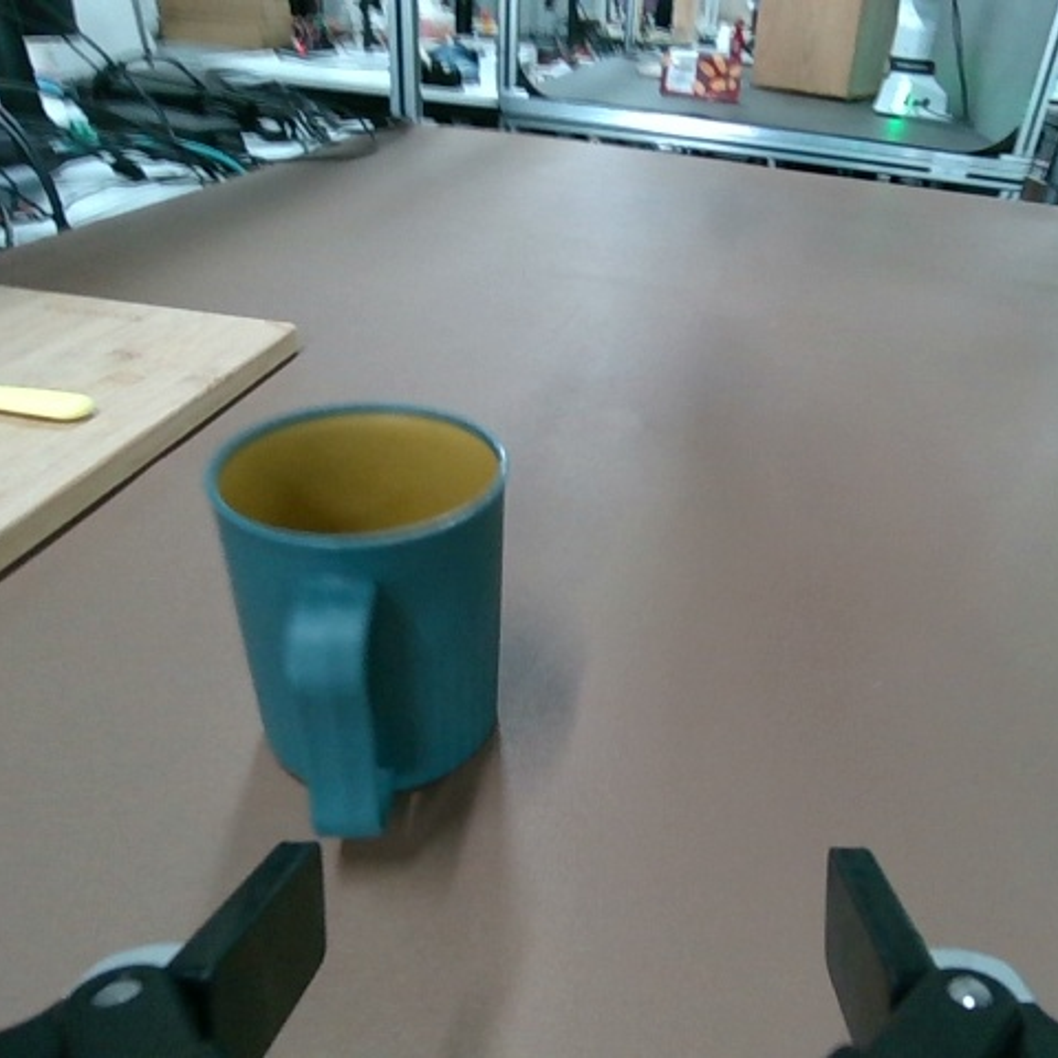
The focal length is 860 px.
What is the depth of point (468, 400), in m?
0.507
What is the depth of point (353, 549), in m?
0.209
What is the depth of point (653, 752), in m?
0.285
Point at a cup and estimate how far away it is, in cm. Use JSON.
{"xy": [358, 512], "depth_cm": 28.2}
